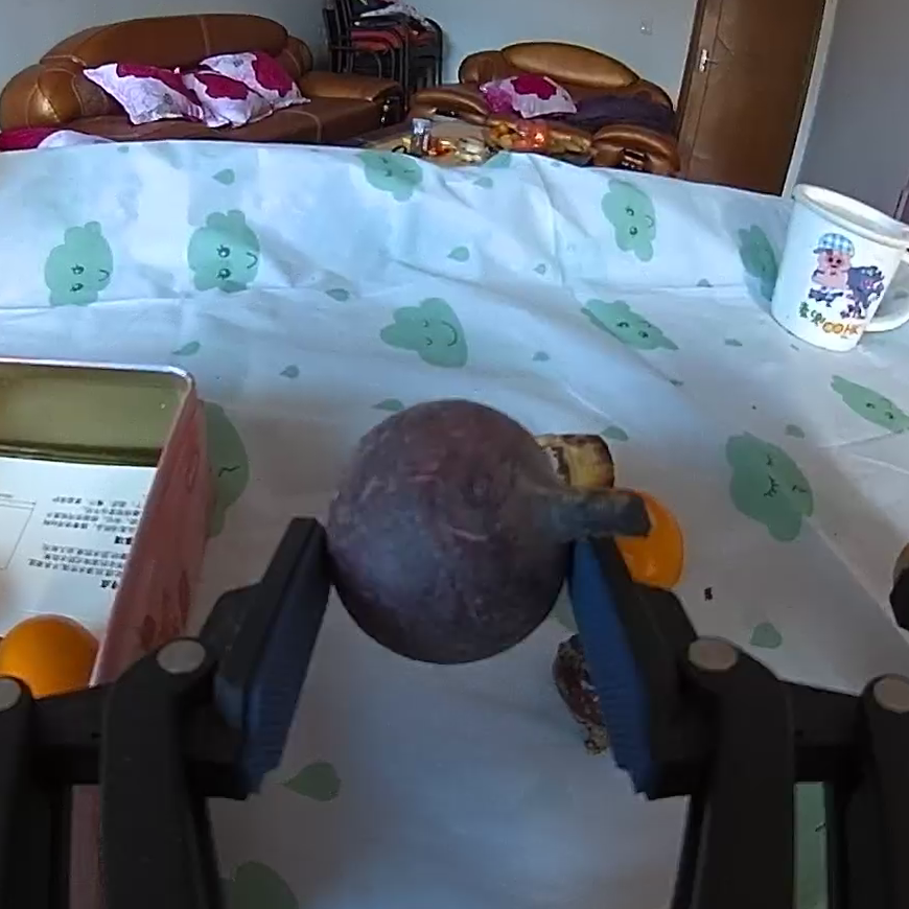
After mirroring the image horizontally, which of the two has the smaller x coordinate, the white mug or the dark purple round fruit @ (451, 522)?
the white mug
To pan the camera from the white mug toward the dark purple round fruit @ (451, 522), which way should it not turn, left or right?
right
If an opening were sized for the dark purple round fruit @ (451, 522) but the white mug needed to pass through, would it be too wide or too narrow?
too narrow
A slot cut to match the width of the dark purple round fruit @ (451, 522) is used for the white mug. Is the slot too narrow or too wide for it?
too narrow
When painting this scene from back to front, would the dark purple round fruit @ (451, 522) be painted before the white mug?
no
